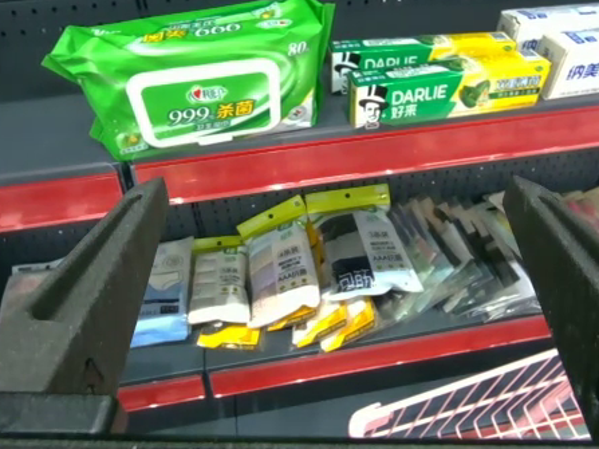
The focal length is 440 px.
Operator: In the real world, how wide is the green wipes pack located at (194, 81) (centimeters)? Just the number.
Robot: 11.0
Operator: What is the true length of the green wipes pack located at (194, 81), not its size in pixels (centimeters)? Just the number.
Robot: 18.9
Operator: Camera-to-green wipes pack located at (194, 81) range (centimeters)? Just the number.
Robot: 34.5
